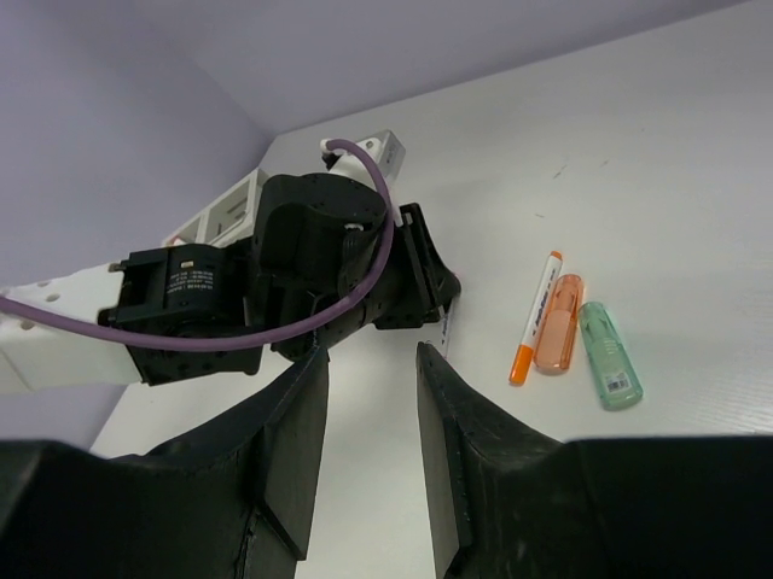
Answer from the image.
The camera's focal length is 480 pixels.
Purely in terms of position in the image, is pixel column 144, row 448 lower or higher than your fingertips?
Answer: lower
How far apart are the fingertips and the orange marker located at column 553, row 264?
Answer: about 30.6 centimeters
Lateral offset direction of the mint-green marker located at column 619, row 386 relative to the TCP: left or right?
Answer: right
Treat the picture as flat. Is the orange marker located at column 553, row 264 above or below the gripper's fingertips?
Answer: above
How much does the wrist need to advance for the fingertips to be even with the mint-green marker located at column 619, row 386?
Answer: about 7.5 centimeters
